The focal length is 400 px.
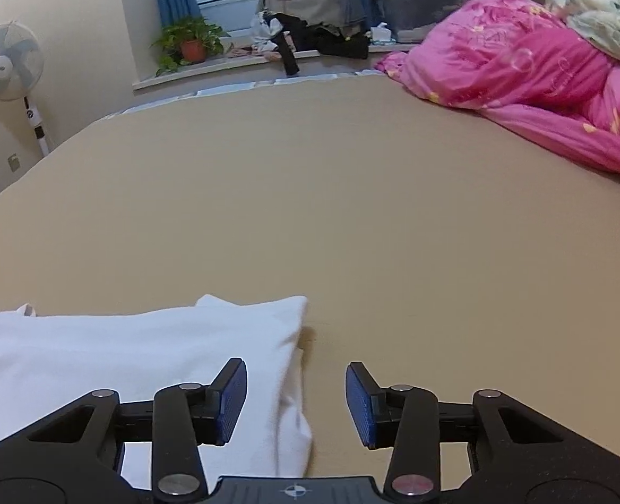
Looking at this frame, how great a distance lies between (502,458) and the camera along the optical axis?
61mm

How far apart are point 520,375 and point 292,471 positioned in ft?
0.663

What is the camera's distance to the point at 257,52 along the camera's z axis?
193.0 cm

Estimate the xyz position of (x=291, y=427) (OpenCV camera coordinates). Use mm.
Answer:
(-13, 127, 268)

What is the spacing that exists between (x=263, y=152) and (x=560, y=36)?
774 mm

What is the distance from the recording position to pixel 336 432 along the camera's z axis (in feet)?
0.896

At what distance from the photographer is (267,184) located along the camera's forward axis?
0.648m

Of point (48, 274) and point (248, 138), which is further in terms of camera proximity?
point (248, 138)

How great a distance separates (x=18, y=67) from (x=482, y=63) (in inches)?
80.36

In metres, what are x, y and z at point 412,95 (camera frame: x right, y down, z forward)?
(0.301, -0.461, 1.082)

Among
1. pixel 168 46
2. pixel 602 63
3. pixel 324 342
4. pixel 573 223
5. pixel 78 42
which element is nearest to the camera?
pixel 324 342

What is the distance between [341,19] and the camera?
6.497 ft

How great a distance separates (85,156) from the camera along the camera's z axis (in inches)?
39.23

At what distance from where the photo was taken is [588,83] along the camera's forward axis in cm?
67.7

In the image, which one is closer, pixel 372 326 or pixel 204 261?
pixel 372 326

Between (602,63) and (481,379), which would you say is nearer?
(481,379)

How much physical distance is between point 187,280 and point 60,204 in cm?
49.7

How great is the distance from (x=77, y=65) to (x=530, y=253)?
2.294m

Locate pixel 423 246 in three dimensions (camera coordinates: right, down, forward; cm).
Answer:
(13.5, -0.8, 46.0)

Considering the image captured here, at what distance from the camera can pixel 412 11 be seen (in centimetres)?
178.5

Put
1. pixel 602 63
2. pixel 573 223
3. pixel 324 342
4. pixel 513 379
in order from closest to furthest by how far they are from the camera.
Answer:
pixel 513 379
pixel 324 342
pixel 573 223
pixel 602 63

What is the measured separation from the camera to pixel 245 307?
380 mm

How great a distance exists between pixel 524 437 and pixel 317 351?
0.274m
